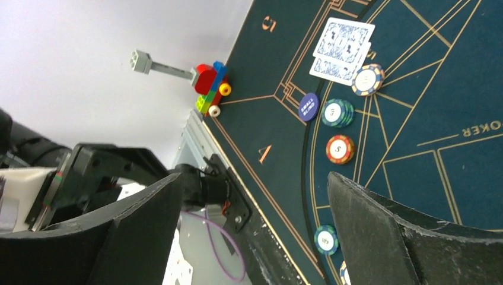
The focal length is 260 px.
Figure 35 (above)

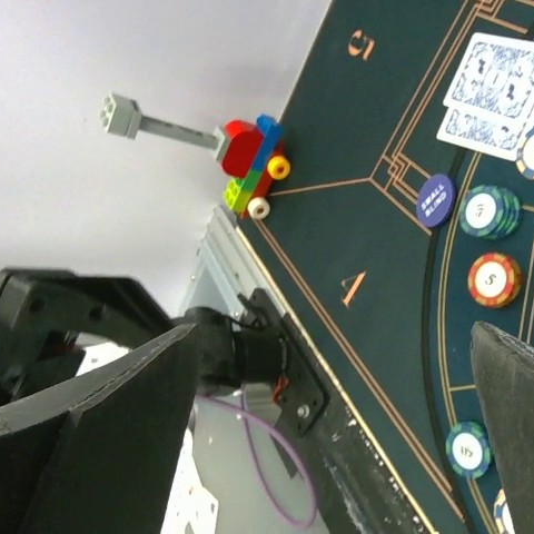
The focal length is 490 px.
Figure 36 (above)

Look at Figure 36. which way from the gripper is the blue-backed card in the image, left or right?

right

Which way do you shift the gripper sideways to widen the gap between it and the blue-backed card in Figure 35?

left

